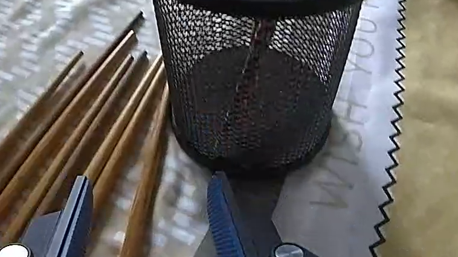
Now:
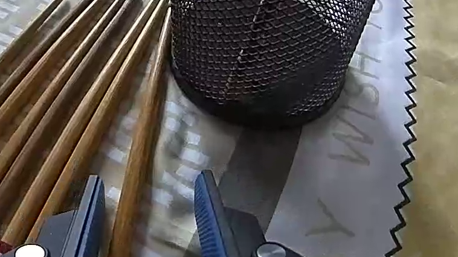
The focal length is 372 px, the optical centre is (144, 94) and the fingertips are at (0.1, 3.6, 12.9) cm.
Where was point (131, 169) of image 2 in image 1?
[134, 215]
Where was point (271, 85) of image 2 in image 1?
[257, 140]
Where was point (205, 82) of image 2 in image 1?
[198, 140]
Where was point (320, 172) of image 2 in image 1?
[300, 218]
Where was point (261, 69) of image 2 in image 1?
[247, 126]
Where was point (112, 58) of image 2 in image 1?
[121, 116]
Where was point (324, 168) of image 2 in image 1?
[303, 214]
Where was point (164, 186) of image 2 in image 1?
[161, 230]
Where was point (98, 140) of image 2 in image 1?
[108, 189]
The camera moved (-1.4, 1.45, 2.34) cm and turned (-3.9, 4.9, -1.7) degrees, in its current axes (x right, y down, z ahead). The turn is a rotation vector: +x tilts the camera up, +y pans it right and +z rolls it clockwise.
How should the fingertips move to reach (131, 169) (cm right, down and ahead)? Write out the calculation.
Same point in image 1: (134, 215)
Lens distortion: small
With the camera's turn undone = (134, 215) rotated by (3.9, -4.9, 1.7) degrees = (99, 187)
Shift in x = 99 - 131 = -32 px
Pixels from centre = 99 - 144 = -45 px
Depth = (focal length * move right - pixels from centre * move ahead) / shift = (372 * (-1.4) - (-45) * 2.34) / (-32) = (-520.8 - (-105.3)) / (-32) = -415.5 / (-32) = 13.0 cm
Right of the camera = (x - centre x) * depth / focal length = (131 - 144) * 13.0 / 372 = -0.5 cm
Down from the camera = (y - centre y) * depth / focal length = (169 - 94) * 13.0 / 372 = 2.6 cm
From the fingertips = (right, down, depth) - fingertips = (-0.5, 2.6, 13.0) - (0.1, 3.6, 12.9) = (-0.6, -1.0, 0.1) cm
Would the fingertips close on that exact spot? yes
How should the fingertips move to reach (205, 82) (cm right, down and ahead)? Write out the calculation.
Same point in image 1: (198, 140)
Lens distortion: small
With the camera's turn undone = (198, 140) rotated by (3.9, -4.9, 1.7) degrees = (165, 115)
Shift in x = 165 - 205 = -40 px
Pixels from centre = 165 - 144 = 21 px
Depth = (focal length * move right - pixels from centre * move ahead) / shift = (372 * (-1.4) - 21 * 2.34) / (-40) = (-520.8 - 49.14) / (-40) = -569.94 / (-40) = 14.2 cm
Right of the camera = (x - centre x) * depth / focal length = (205 - 144) * 14.2 / 372 = 2.3 cm
Down from the camera = (y - centre y) * depth / focal length = (82 - 94) * 14.2 / 372 = -0.5 cm
From the fingertips = (right, down, depth) - fingertips = (2.3, -0.5, 14.2) - (0.1, 3.6, 12.9) = (2.2, -4.1, 1.3) cm
Would the fingertips close on that exact spot? no
